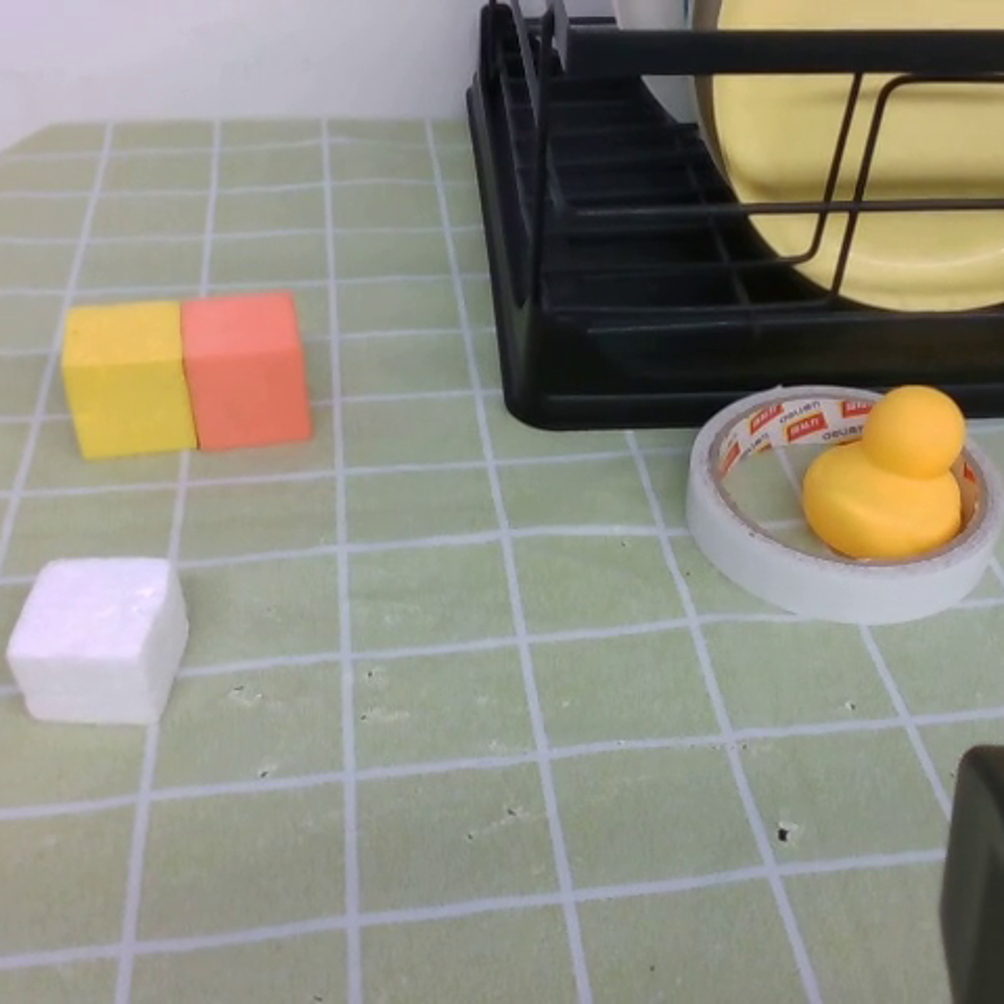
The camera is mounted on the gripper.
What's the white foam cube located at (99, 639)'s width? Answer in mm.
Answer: about 45 mm
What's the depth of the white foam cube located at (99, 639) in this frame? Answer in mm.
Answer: about 322 mm
